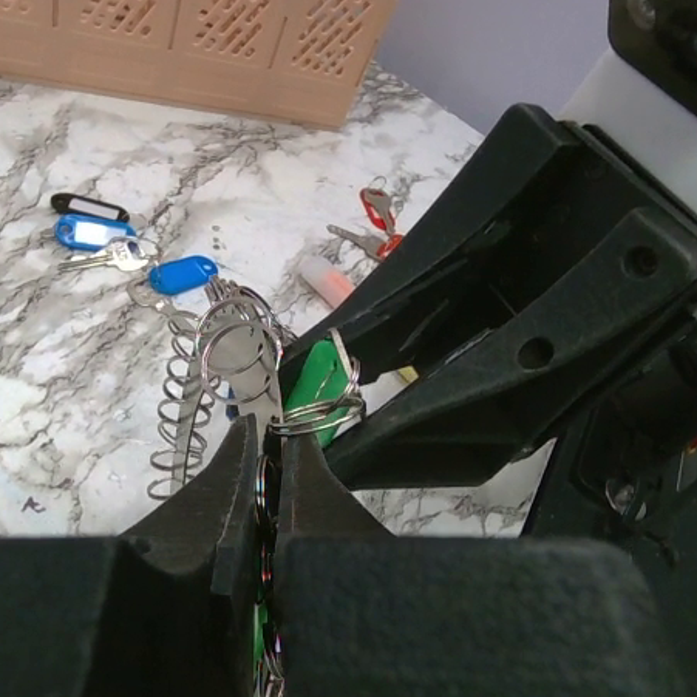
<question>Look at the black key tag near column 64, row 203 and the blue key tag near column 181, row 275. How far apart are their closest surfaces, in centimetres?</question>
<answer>4.4 centimetres</answer>
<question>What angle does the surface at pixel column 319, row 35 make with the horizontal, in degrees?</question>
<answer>87°</answer>
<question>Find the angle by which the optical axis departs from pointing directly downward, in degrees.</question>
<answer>45°</answer>
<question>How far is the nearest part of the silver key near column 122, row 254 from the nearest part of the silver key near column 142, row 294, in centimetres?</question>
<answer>0.9 centimetres</answer>
